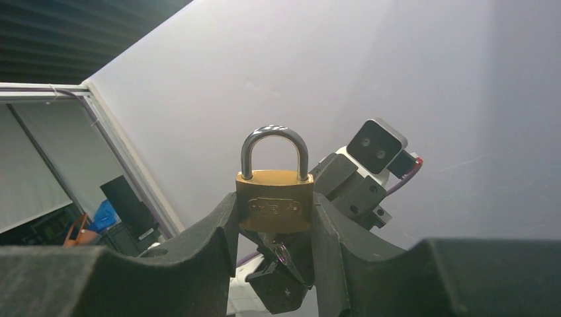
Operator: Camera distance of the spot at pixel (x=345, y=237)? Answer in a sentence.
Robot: The spot at pixel (x=345, y=237) lies at roughly 8.4 centimetres from the camera.
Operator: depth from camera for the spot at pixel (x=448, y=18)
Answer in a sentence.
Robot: In camera coordinates, the spot at pixel (x=448, y=18) has a depth of 58.1 centimetres.
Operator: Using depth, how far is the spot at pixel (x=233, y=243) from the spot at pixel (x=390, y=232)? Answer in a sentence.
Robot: The actual distance between the spot at pixel (x=233, y=243) and the spot at pixel (x=390, y=232) is close to 68.5 centimetres.
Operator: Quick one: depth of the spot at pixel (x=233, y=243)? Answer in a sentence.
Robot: The camera depth at the spot at pixel (x=233, y=243) is 10.7 centimetres.
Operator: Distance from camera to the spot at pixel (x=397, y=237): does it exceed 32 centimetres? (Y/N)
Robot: Y
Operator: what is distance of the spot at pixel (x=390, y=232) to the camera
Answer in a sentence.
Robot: The spot at pixel (x=390, y=232) is at a depth of 71.0 centimetres.
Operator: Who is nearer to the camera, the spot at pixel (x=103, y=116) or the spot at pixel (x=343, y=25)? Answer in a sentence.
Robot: In the comparison between the spot at pixel (x=103, y=116) and the spot at pixel (x=343, y=25), the closer to the camera is the spot at pixel (x=343, y=25).
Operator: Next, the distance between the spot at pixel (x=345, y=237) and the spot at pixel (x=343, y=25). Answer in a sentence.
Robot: Going straight from the spot at pixel (x=345, y=237) to the spot at pixel (x=343, y=25) covers 63.4 centimetres.
